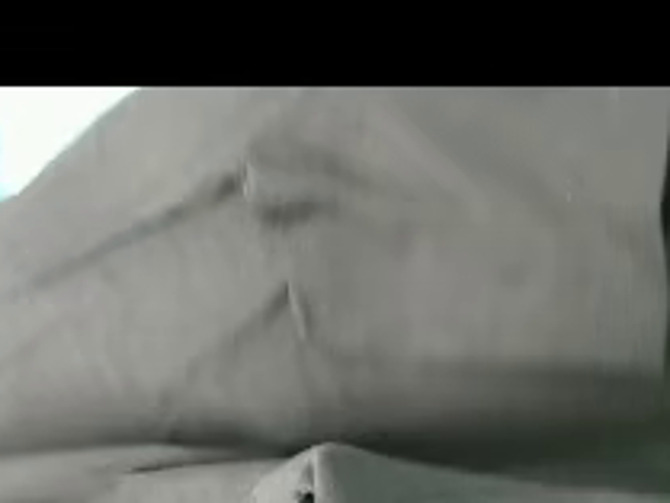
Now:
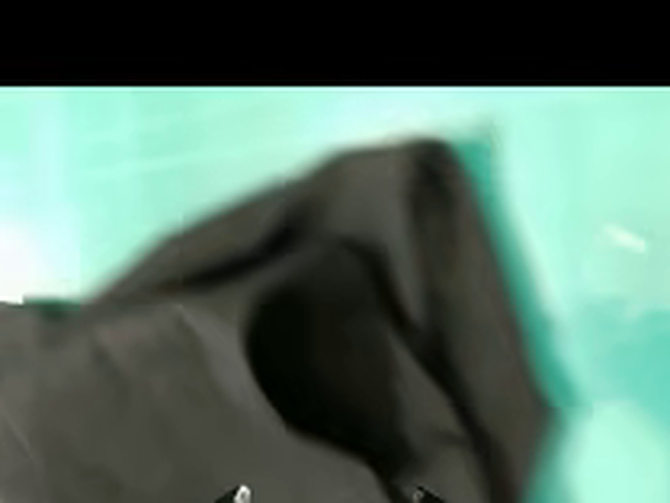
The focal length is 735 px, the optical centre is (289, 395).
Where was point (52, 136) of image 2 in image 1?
out of view
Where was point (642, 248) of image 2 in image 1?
out of view
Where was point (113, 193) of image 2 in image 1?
out of view
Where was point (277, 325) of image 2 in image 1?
out of view
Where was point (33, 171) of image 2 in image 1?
out of view
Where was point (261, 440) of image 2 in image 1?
out of view
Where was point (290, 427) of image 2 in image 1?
out of view
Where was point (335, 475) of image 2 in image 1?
out of view
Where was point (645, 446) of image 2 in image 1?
out of view
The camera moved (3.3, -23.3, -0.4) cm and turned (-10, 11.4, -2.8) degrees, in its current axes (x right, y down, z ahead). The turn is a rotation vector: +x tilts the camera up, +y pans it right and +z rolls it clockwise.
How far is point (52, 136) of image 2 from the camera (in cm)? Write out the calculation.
Match in image 1: out of view, so can't triangulate
Depth ≈ 30.5 cm
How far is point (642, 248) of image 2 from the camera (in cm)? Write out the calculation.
Match in image 1: out of view, so can't triangulate
Depth ≈ 21.0 cm
